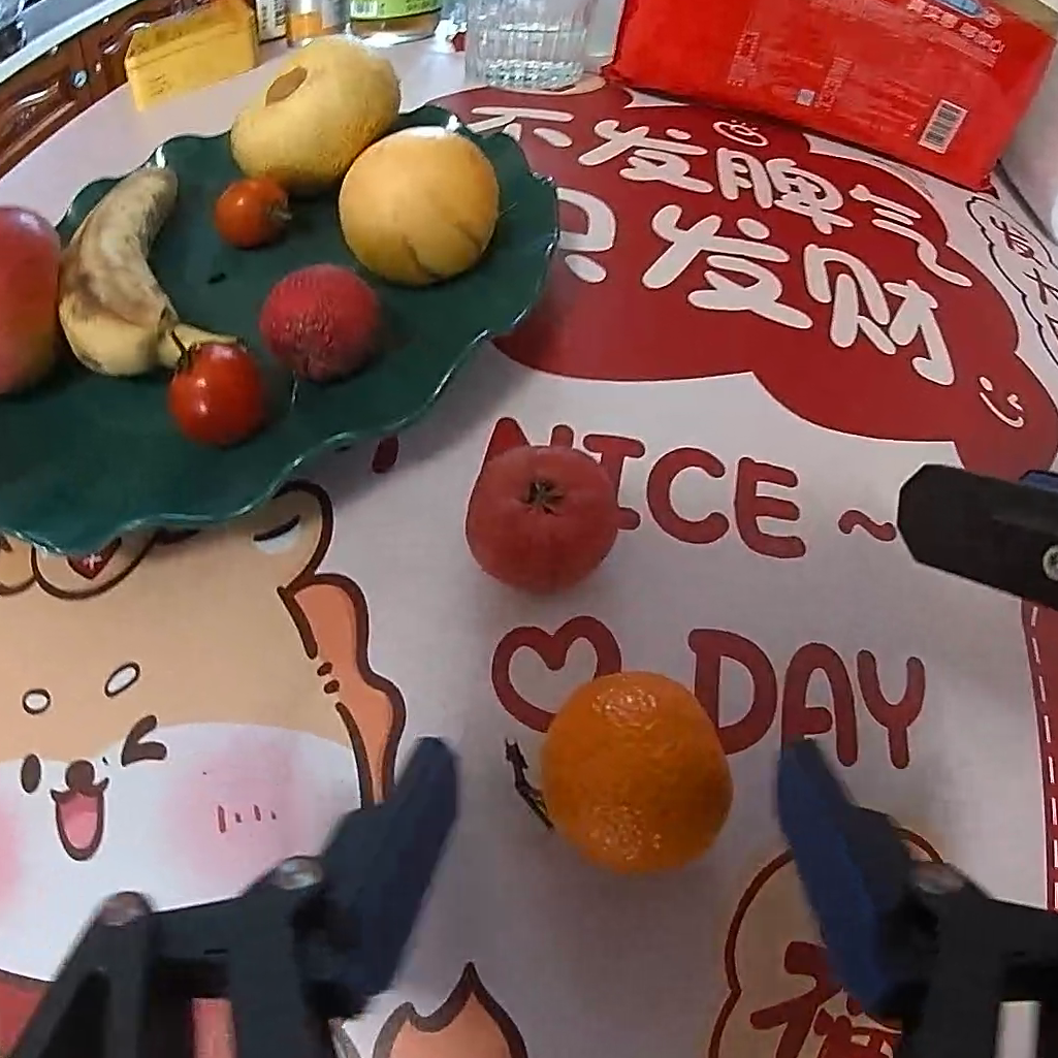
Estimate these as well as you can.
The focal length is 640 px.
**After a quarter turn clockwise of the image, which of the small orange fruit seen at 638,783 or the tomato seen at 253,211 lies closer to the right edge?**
The tomato

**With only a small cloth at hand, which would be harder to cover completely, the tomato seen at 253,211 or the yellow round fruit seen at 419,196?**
The yellow round fruit

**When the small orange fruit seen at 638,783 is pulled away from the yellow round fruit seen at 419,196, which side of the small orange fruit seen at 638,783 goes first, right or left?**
Right

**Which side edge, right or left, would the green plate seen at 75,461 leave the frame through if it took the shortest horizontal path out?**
Left

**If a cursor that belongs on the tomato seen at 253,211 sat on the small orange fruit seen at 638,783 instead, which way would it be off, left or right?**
Right

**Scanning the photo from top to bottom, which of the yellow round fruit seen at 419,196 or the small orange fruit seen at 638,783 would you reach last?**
The small orange fruit

